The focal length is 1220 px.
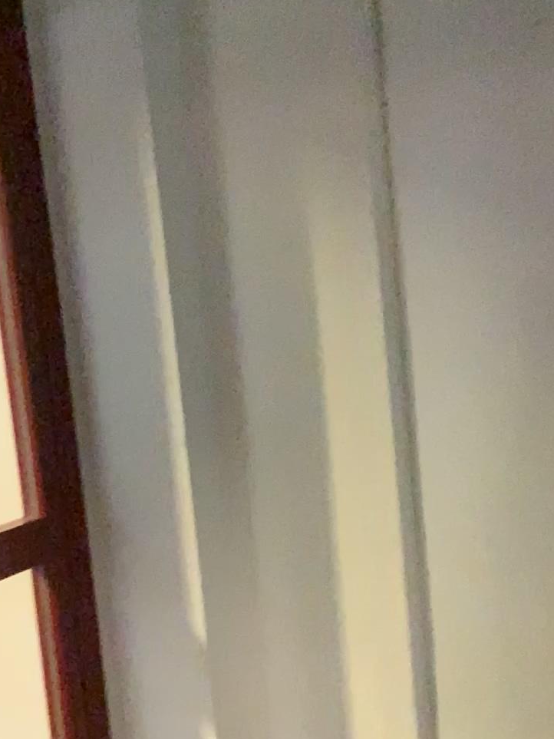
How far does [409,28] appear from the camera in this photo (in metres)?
2.35

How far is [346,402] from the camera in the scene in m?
2.47

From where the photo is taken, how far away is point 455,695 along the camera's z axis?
2459 millimetres

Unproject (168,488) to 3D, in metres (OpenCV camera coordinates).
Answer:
(-0.22, 0.25, 2.53)

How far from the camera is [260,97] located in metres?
2.49

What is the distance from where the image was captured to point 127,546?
256cm

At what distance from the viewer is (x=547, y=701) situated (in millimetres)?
2373

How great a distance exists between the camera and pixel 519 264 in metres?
2.31

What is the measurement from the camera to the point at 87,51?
8.00 feet

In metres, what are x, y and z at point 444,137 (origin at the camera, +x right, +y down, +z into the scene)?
(0.32, -0.44, 2.35)

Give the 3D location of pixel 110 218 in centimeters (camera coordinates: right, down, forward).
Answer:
(-33, -30, 248)

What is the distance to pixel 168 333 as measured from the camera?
2533 millimetres

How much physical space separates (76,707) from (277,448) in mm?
697

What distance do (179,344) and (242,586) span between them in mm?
527
